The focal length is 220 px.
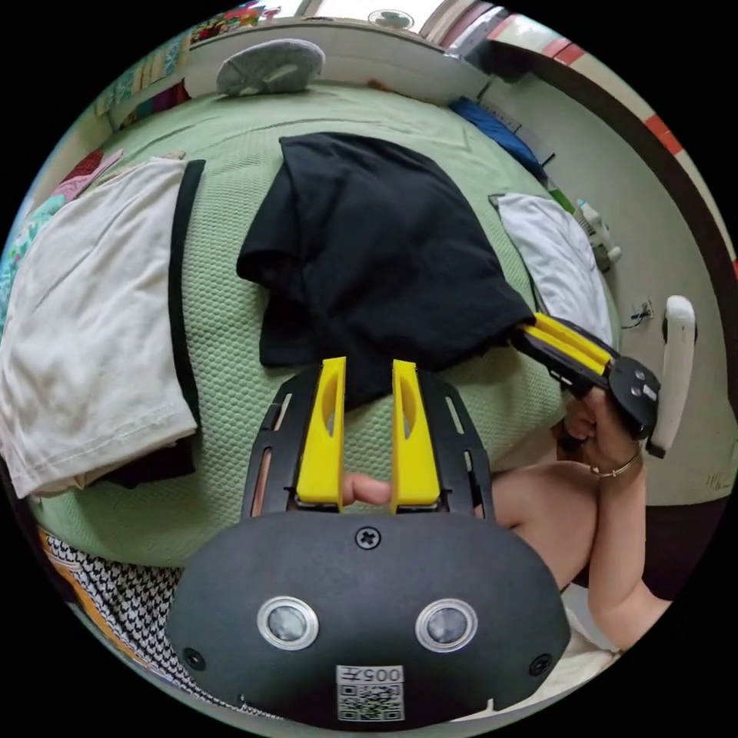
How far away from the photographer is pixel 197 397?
7.56 inches

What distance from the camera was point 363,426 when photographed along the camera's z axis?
233 mm

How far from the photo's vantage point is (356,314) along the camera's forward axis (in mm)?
239

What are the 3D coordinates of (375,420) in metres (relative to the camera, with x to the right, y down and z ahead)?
(0.001, 0.054, 0.237)

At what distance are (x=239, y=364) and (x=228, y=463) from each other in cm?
11.2

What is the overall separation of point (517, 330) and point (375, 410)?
206 mm

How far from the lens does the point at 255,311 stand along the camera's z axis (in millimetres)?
221

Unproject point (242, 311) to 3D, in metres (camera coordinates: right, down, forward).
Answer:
(-0.152, -0.070, 0.215)

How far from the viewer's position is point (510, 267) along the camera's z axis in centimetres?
34.9

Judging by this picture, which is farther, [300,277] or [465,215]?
[465,215]

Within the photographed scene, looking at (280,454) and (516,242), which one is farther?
(516,242)

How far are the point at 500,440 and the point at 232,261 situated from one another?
45.7 centimetres

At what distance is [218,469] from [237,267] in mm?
223

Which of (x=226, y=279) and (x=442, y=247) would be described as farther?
(x=442, y=247)

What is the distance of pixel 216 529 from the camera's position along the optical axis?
0.18 meters

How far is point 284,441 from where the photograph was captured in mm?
76

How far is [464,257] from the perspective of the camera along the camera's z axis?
28.9 centimetres

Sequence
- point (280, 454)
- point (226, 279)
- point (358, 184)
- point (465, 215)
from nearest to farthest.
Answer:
point (280, 454)
point (226, 279)
point (358, 184)
point (465, 215)

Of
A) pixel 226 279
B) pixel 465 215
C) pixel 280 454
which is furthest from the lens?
pixel 465 215

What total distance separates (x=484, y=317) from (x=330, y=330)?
19.7cm

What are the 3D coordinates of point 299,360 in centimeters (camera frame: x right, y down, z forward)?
(-8.0, -1.3, 22.2)

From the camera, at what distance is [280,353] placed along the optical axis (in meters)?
0.22

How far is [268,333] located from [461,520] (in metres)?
0.23
